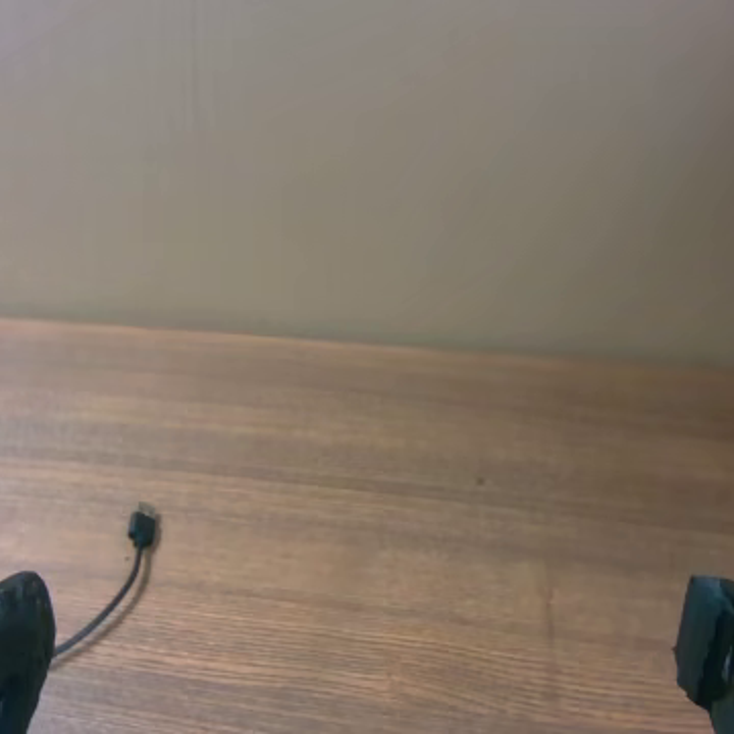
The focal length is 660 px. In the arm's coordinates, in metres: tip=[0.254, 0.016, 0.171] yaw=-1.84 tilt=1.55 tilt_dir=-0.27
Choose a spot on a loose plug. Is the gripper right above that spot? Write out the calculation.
Loose plug: at (141, 525)
Going straight down, the gripper lands: below the picture
Gap right in the picture: about -0.129 m
Gap up in the picture: about 0.227 m
Picture right, in the arm's axes = (cos(yaw), sin(yaw)) = (cos(-1.84), sin(-1.84)) = (-0.266, -0.964)
Picture up, in the arm's axes = (-sin(yaw), cos(yaw)) = (0.964, -0.266)
Move = gap right * picture right + gap up * picture up = -0.129 * (-0.266, -0.964) + 0.227 * (0.964, -0.266) = (0.253, 0.064) m
Target = tip + move = (0.254, 0.016) + (0.253, 0.064) = (0.507, 0.080) m
Distance to move = sqrt(0.253^2 + 0.064^2) = 0.261 m
Lined up (within 0.02 m)? 0.261 >= 0.02, so no
